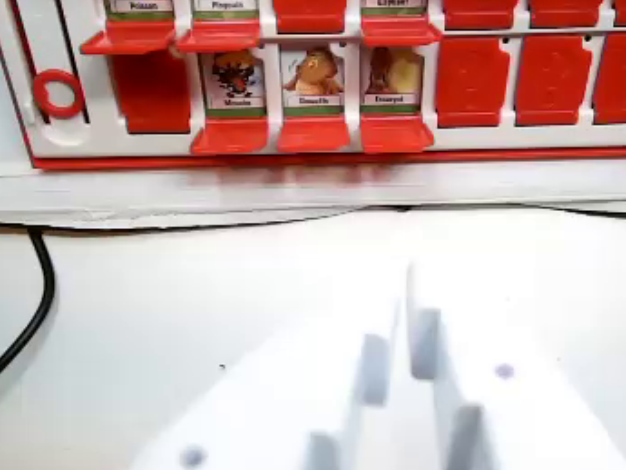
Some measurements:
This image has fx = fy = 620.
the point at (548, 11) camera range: 0.230 m
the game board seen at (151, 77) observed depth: 0.246 m
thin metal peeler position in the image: not in frame
